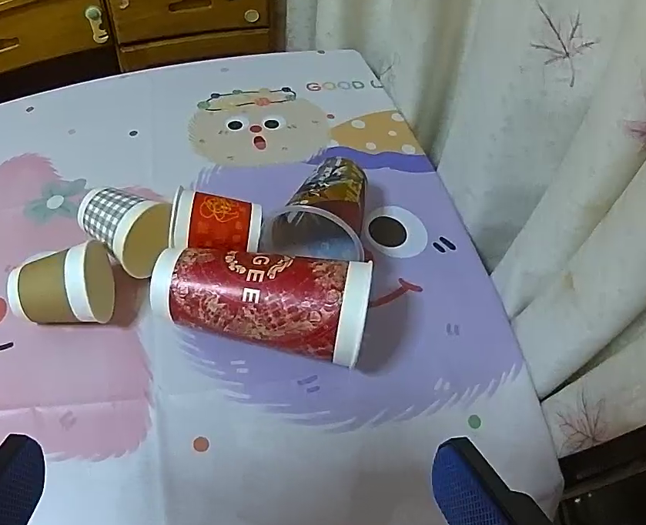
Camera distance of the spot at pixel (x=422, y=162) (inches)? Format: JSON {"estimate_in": 26.3}
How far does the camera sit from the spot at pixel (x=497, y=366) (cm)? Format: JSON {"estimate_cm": 48.9}
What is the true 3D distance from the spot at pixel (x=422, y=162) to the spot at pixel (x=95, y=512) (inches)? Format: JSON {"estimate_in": 23.6}
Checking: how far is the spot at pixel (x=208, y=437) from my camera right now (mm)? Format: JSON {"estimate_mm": 399}
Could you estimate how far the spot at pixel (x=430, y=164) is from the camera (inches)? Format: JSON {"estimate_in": 26.3}
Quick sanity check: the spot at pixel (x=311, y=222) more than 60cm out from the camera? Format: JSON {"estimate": false}
